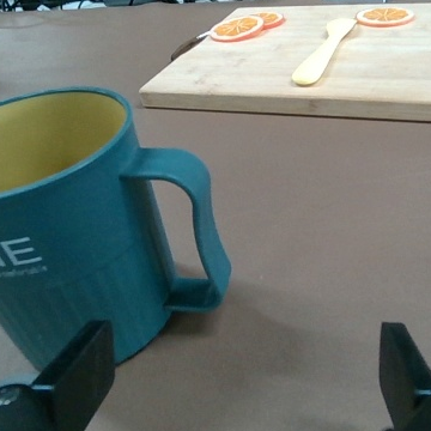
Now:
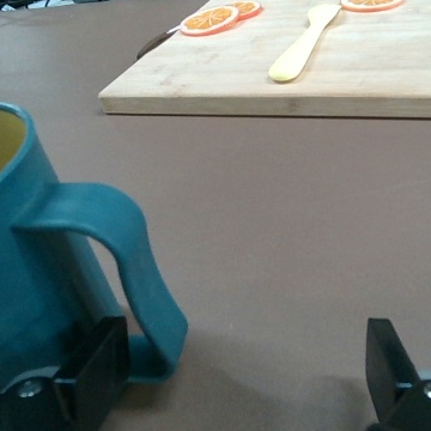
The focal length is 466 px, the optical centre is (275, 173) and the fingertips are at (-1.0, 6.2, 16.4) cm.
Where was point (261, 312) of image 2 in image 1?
[286, 268]
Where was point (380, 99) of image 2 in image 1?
[389, 104]
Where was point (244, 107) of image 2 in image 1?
[270, 106]
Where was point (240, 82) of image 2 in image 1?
[266, 84]
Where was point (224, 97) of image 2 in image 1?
[252, 97]
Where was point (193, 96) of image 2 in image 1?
[225, 94]
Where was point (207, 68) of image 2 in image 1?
[236, 71]
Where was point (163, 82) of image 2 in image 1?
[197, 81]
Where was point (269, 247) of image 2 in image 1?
[292, 220]
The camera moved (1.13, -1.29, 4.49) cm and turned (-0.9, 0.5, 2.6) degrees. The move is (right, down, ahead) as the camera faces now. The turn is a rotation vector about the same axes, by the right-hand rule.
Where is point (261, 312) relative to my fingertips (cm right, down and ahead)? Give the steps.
In image 1: (286, 268)
Lens distortion: small
Corrected for the turn = (286, 268) rotated by (0.9, -0.5, -2.6) degrees = (286, 260)
Disparity in y = 260 - 312 = -52 px
Pixels from centre = 260 - 173 = 87 px
Depth = (focal length × move down - pixels from centre × move ahead) / disparity = (466 × (-1.29) - 87 × 4.49) / (-52) = (-601.14 - 390.63) / (-52) = -991.77 / (-52) = 19.1 cm
Right of the camera = (x - centre x) × depth / focal length = (261 - 275) × 19.1 / 466 = -0.6 cm
Down from the camera = (y - centre y) × depth / focal length = (312 - 173) × 19.1 / 466 = 5.7 cm
From the fingertips = (right, down, depth) - fingertips = (-0.6, 5.7, 19.1) - (-1.0, 6.2, 16.4) = (0.4, -0.5, 2.7) cm
Between the fingers? no
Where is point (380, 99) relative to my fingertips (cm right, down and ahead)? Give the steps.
In image 1: (389, 104)
Lens distortion: small
Corrected for the turn = (389, 104) rotated by (0.9, -0.5, -2.6) degrees = (382, 92)
Disparity in y = 92 - 99 = -7 px, too small to triangulate
Depth ≈ 29.0 cm
Right of the camera = (x - centre x) × depth / focal length = (380 - 275) × 29.0 / 466 = 6.5 cm
Down from the camera = (y - centre y) × depth / focal length = (99 - 173) × 29.0 / 466 = -4.6 cm
From the fingertips = (right, down, depth) - fingertips = (6.5, -4.6, 29.0) - (-1.0, 6.2, 16.4) = (7.5, -10.8, 12.6) cm
Between the fingers? no
